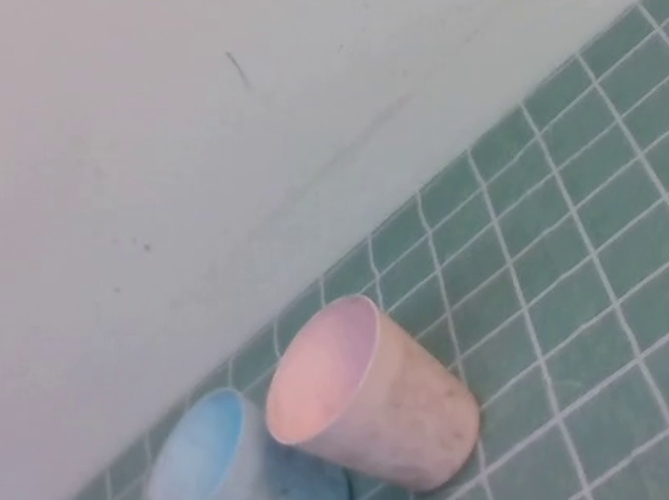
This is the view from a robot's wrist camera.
1. how wide would u say the pink cup near (369, 396) is
1: 6.5 centimeters
2: 1.6 centimeters
3: 2.6 centimeters
4: 4.1 centimeters
1
2. Work out how far the pink cup near (369, 396) is from the light blue cup near (237, 476).
1: 8.7 centimeters
2: 19.0 centimeters
1
3. How long is it, the pink cup near (369, 396)?
1: 10.4 centimeters
2: 21.9 centimeters
3: 7.2 centimeters
4: 15.1 centimeters
1
